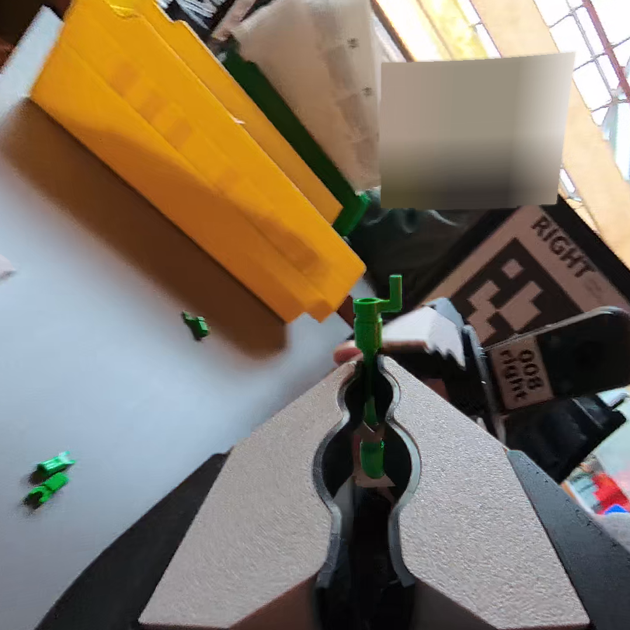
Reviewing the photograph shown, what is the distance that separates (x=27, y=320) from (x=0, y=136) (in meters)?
0.162

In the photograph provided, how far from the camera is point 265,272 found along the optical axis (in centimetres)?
47.8

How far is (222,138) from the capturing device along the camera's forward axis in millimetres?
422

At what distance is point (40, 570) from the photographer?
0.513 ft

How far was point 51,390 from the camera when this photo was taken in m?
0.219

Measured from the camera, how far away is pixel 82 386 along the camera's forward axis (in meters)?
0.234

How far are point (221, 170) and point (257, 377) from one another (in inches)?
6.99

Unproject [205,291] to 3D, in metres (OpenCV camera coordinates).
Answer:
(-0.086, -0.013, 0.413)

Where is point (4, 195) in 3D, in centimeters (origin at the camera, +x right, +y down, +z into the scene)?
(-16.7, -5.9, 30.1)

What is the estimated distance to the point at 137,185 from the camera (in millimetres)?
441

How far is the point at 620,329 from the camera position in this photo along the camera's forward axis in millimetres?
235

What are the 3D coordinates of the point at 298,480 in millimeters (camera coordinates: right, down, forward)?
(-3, 32, 85)

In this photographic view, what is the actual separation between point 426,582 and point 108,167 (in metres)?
0.444

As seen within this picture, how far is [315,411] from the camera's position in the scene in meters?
0.107

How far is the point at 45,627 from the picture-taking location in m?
0.063
